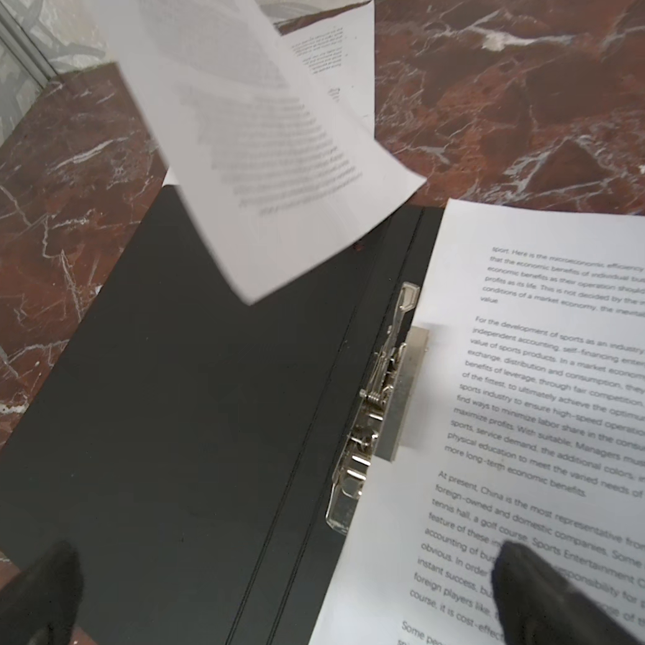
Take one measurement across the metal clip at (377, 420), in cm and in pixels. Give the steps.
True span ≈ 13.5 cm
Opposite edges: (344, 533), (418, 286)
Apparent span = sqrt((418 - 344)^2 + (533 - 286)^2) = 258 px
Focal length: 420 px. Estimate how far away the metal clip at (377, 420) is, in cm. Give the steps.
Depth = focal length * true span / apparent span = 420 * 13.5 / 258 = 22.0 cm
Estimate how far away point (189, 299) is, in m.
0.332
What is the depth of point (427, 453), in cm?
21.3
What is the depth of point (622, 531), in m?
0.174
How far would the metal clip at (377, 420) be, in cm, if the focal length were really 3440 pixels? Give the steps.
Depth = focal length * true span / apparent span = 3440 * 13.5 / 258 = 180.0 cm
